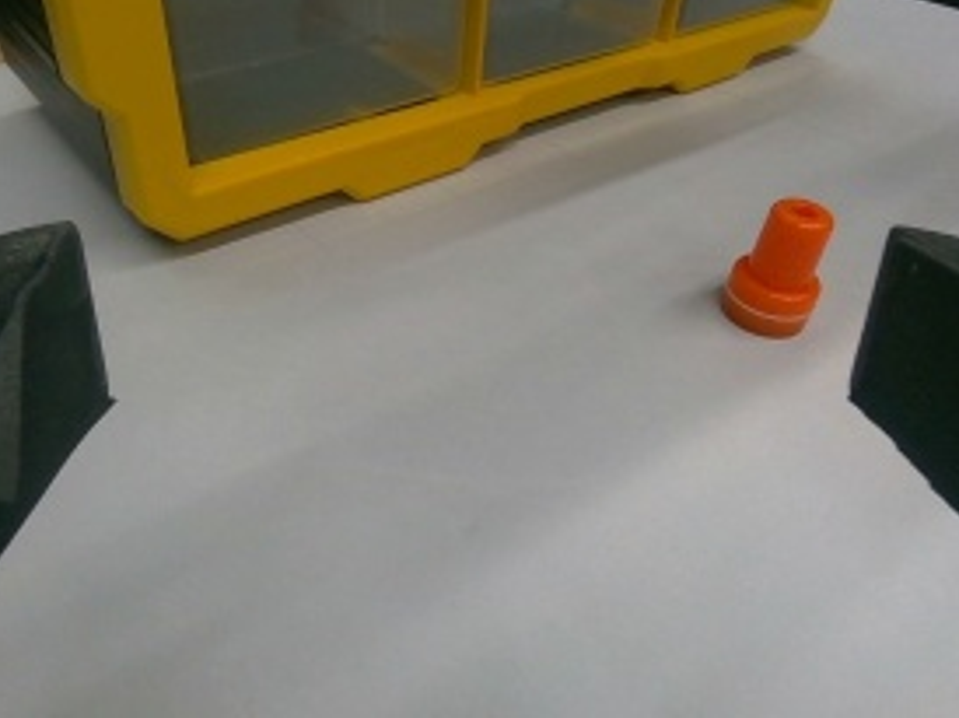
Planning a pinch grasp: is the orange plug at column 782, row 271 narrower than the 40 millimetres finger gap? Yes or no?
yes
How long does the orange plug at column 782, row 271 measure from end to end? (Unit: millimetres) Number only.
41
